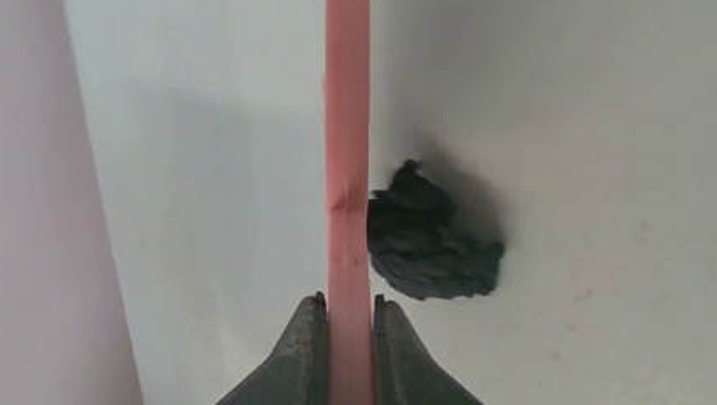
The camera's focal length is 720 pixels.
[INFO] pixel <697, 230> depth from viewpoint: 19.9 centimeters
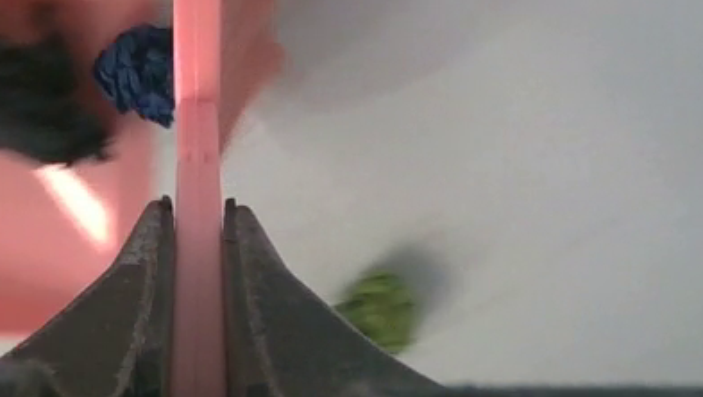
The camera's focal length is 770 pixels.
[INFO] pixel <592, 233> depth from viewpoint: 29.1 centimeters
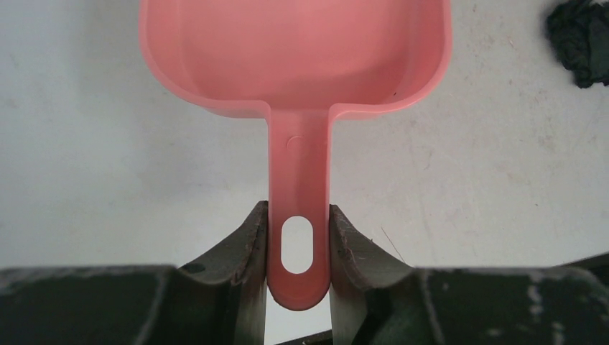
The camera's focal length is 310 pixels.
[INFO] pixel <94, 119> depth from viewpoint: 22.6 centimeters
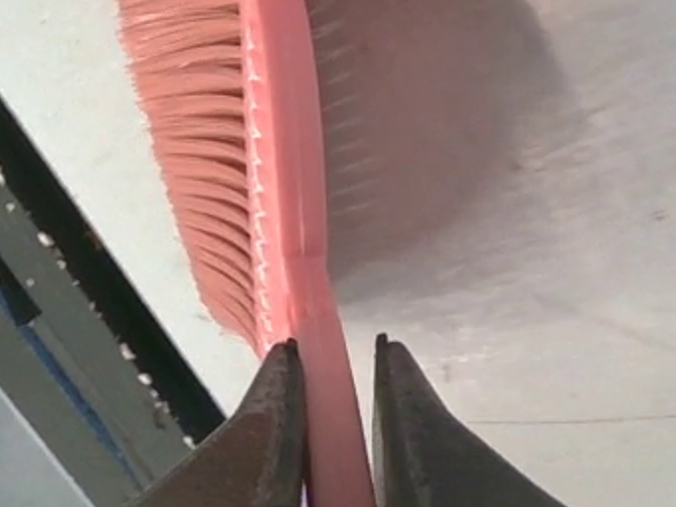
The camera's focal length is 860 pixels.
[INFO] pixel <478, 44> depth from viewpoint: 18.2 centimeters
